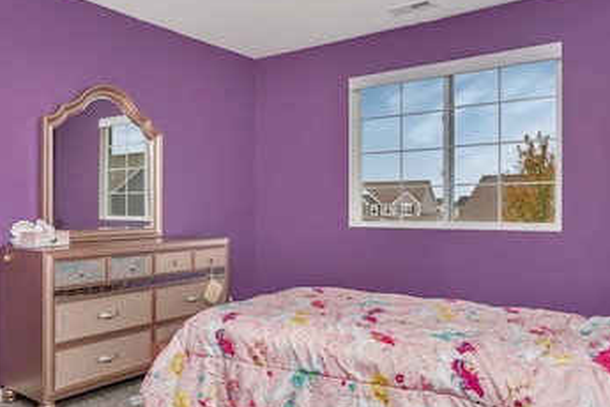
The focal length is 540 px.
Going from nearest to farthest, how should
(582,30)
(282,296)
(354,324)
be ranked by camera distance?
(354,324) → (282,296) → (582,30)

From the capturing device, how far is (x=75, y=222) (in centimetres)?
340

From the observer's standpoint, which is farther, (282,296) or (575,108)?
(575,108)

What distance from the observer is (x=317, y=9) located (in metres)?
3.84

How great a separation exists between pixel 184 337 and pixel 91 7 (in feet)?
8.05

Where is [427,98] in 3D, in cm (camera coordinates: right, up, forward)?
(91, 80, 423)

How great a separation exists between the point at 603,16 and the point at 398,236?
1.92 meters

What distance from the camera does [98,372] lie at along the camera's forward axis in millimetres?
3121

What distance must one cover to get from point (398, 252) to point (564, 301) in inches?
45.0

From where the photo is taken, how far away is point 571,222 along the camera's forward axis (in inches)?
142

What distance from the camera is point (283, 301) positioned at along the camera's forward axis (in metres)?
2.84

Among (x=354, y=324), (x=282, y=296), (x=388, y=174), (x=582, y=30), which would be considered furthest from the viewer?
(x=388, y=174)

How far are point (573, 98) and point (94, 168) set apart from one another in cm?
313

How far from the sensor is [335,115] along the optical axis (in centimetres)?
458

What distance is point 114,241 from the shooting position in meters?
3.62

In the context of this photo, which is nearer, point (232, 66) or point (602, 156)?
point (602, 156)

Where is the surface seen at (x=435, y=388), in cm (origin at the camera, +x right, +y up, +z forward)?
(42, -61, 185)

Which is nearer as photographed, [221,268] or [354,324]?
[354,324]

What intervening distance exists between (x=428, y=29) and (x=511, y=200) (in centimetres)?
138

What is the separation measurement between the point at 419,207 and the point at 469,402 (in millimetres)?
2564

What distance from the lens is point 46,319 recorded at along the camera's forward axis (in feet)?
9.33

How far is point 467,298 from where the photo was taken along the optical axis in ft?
12.9

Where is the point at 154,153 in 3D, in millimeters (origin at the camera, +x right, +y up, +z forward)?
(-1138, 380, 3997)
